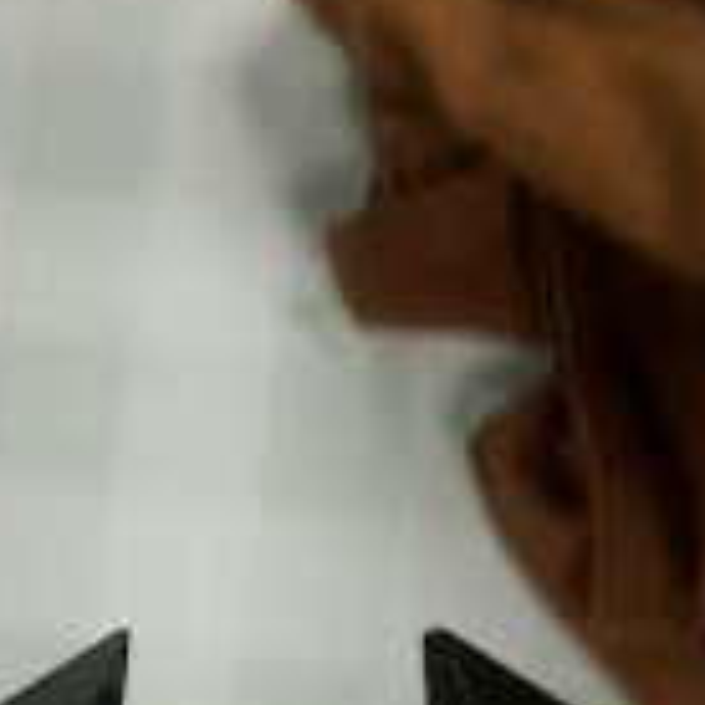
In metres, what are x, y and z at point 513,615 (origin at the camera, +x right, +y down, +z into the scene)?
(0.045, 0.074, 0.328)

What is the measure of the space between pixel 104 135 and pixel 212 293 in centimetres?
5.8

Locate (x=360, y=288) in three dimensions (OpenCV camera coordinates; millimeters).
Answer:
(2, -18, 331)

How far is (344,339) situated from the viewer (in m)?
0.339

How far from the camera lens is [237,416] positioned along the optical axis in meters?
0.330

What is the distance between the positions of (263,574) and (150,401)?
5.8cm

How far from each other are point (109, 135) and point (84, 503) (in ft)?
0.358

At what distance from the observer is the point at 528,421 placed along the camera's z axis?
321 mm

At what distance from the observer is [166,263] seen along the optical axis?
33.8 centimetres

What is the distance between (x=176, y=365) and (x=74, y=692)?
179 mm

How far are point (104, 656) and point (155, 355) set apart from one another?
0.544 feet

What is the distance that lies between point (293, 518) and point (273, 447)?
2.1cm

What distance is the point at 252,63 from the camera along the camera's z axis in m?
0.356

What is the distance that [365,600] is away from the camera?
0.324 meters

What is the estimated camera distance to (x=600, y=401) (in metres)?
0.308

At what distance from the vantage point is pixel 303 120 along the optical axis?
35.5 cm

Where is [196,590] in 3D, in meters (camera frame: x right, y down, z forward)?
(-0.043, 0.066, 0.318)

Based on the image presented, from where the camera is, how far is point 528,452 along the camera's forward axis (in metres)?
0.319
